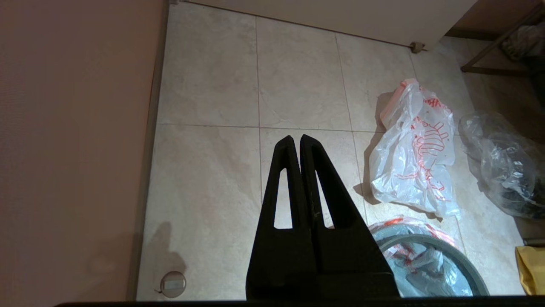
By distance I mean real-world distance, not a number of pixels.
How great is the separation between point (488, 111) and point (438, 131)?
0.362m

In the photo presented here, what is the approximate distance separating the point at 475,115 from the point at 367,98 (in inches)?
16.21

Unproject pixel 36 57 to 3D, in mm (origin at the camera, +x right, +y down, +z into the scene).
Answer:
(-276, -120, 324)

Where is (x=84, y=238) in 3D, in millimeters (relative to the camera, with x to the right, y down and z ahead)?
(-294, 125, 434)

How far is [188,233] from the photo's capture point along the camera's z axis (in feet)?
2.390

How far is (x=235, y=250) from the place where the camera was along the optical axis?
0.732 metres

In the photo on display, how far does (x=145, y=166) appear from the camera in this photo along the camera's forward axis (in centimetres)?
73.8

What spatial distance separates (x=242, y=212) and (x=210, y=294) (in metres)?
0.219

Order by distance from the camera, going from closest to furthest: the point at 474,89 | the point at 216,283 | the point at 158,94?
the point at 216,283, the point at 158,94, the point at 474,89

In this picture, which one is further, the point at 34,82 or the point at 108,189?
the point at 108,189

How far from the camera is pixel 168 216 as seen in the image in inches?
29.00

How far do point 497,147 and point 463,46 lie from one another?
0.587 meters

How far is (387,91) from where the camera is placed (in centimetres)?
102.9

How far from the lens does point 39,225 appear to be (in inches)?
12.92

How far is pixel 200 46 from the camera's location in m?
0.963

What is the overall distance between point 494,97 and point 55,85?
4.601 ft

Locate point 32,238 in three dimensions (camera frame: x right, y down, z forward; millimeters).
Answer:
(-275, 92, 318)

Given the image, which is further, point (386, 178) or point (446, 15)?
point (446, 15)

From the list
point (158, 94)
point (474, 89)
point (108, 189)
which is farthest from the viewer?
point (474, 89)

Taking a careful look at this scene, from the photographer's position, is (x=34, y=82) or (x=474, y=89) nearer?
(x=34, y=82)

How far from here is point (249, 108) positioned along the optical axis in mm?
907

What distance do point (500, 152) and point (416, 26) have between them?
0.544 metres

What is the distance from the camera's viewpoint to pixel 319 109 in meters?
0.950
